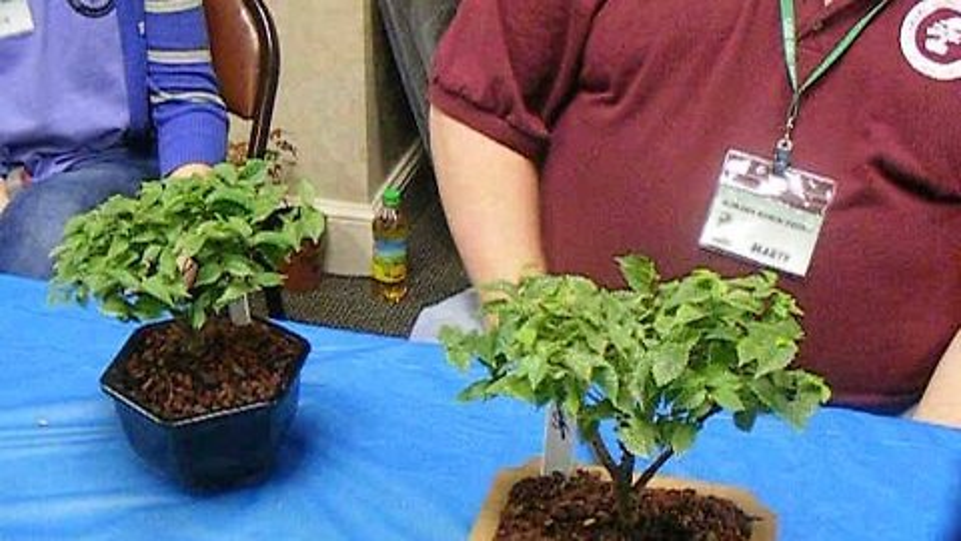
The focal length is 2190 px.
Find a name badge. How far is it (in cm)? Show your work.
Location: (767, 213)
Endpoints: (713, 201), (819, 227)
Apparent span = √((819 − 713)² + (227 − 201)²) = 109 px
Real span ≈ 10.0 cm
Depth = focal length × real span ÷ apparent span = 2190 × 10.0 ÷ 109 = 200.9 cm
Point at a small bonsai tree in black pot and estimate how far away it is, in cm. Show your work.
Location: (199, 349)
Endpoints: (179, 181), (215, 485)
Apparent span = √((215 − 179)² + (485 − 181)²) = 306 px
Real span ≈ 22.7 cm
Depth = focal length × real span ÷ apparent span = 2190 × 22.7 ÷ 306 = 162.5 cm
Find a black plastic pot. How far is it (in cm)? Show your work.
Location: (213, 431)
Endpoints: (123, 425), (285, 431)
Apparent span = √((285 − 123)² + (431 − 425)²) = 162 px
Real span ≈ 12.0 cm
Depth = focal length × real span ÷ apparent span = 2190 × 12.0 ÷ 162 = 162.2 cm
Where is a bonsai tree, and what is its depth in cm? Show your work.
Location: (641, 359)
Endpoints: (449, 351), (825, 387)
Apparent span = √((825 − 449)² + (387 − 351)²) = 378 px
Real span ≈ 24.7 cm
Depth = focal length × real span ÷ apparent span = 2190 × 24.7 ÷ 378 = 143.1 cm
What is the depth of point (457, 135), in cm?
211.1
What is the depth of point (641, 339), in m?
1.435
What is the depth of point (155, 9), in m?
2.360
